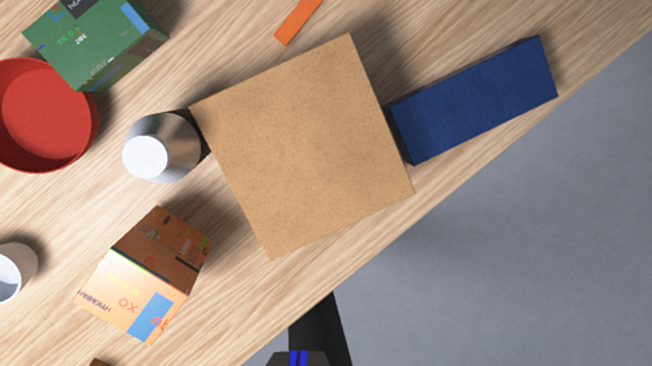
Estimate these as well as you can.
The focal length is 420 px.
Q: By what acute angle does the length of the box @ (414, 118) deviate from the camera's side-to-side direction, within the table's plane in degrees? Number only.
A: 25
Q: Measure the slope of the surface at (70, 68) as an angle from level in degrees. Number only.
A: 0
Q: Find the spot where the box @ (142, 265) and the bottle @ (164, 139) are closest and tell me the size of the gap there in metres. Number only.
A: 0.05
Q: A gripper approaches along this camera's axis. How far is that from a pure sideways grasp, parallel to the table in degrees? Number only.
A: 76
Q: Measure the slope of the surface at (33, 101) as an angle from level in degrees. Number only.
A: 0
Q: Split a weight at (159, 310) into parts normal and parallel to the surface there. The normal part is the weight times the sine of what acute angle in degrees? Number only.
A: 90
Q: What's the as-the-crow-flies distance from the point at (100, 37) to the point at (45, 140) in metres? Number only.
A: 0.14
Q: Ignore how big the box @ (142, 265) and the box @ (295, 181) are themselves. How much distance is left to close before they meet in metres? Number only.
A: 0.06
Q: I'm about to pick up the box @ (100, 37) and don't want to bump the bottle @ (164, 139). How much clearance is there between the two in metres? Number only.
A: 0.05
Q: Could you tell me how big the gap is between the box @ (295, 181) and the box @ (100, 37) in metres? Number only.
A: 0.07
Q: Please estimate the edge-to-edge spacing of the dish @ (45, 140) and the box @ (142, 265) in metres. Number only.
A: 0.08
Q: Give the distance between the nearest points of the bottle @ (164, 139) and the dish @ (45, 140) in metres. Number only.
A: 0.05
